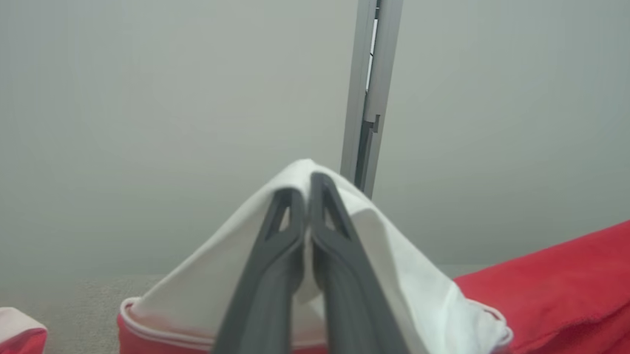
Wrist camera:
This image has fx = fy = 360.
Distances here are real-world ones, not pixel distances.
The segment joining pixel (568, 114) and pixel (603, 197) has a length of nine inches.
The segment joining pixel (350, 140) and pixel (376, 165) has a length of three inches.
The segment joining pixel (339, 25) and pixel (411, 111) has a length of eight inches.
